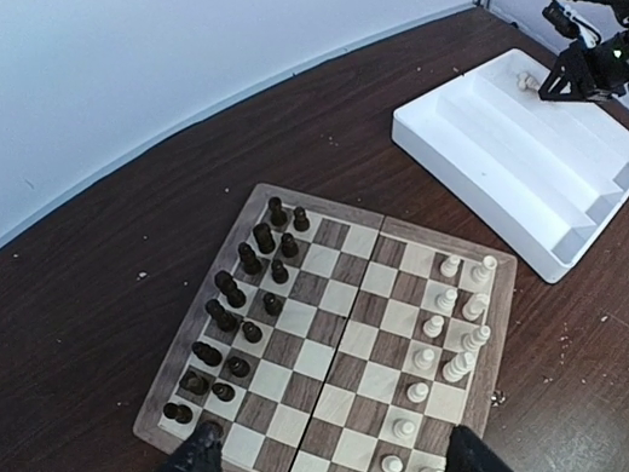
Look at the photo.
Operator: depth check: the point at (391, 454) beyond the point at (323, 84)? Format: JSON
Robot: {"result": false}
Operator: depth check: the point at (139, 232) beyond the point at (593, 429)? Format: JSON
Robot: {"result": true}
Operator: depth check: the point at (355, 134) beyond the point at (149, 324)? Format: JSON
Robot: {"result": true}
Operator: depth of the point at (427, 115)
Measure in inches. Format: JSON
Robot: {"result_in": 19.7}
Operator: dist the point at (323, 84) to the point at (427, 115)? Measure in inches. Format: JSON
Robot: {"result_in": 6.2}
